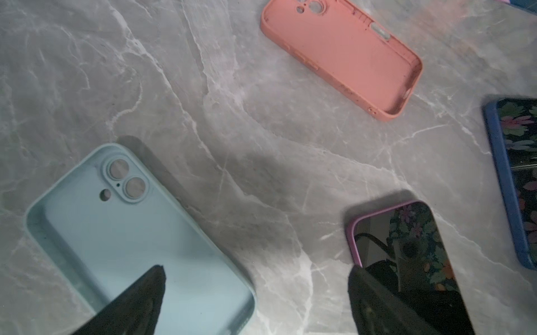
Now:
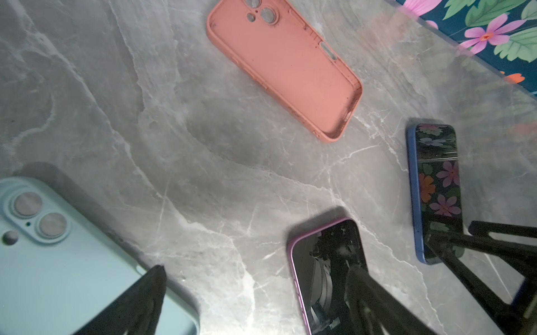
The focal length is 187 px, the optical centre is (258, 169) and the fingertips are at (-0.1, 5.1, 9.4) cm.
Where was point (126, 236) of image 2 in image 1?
[190, 203]
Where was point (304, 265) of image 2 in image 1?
[368, 250]
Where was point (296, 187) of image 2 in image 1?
[353, 166]
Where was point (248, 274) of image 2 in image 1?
[304, 254]
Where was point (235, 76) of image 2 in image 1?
[286, 61]
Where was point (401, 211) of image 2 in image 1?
[487, 201]
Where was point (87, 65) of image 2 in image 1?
[166, 60]
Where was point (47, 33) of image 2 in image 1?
[140, 39]
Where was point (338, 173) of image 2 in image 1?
[400, 153]
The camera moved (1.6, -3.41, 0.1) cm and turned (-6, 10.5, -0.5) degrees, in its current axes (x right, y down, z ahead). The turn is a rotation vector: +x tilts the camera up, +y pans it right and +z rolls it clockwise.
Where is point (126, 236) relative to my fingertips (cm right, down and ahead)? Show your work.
In image 1: (190, 203)
Lens distortion: small
With the camera's turn undone = (190, 203) rotated by (6, -10.5, 0.5) degrees = (149, 184)
Disparity in y = 184 - 236 = -52 px
Pixels from centre = 184 - 169 = 15 px
Depth = (focal length × move down - pixels from centre × move ahead) / disparity = (187 × (-3.41) - 15 × 0.1) / (-52) = (-637.67 - 1.5) / (-52) = -639.17 / (-52) = 12.3 cm
Right of the camera ≈ -8.7 cm
Down from the camera ≈ 4.2 cm
Offset = (right, down, depth) - fingertips = (-8.7, 4.2, 12.3) - (-0.1, 5.1, 9.4) = (-8.6, -0.9, 2.9) cm
Between the fingers? no
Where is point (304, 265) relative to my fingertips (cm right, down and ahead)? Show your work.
In image 1: (368, 250)
Lens distortion: small
With the camera's turn undone = (368, 250) rotated by (6, -10.5, 0.5) degrees = (322, 223)
Disparity in y = 223 - 265 = -42 px
Pixels from centre = 223 - 169 = 54 px
Depth = (focal length × move down - pixels from centre × move ahead) / disparity = (187 × (-3.41) - 54 × 0.1) / (-42) = (-637.67 - 5.4) / (-42) = -643.07 / (-42) = 15.3 cm
Right of the camera ≈ 3.9 cm
Down from the camera ≈ 7.4 cm
Offset = (right, down, depth) - fingertips = (3.9, 7.4, 15.3) - (-0.1, 5.1, 9.4) = (4.0, 2.3, 5.9) cm
Between the fingers? no
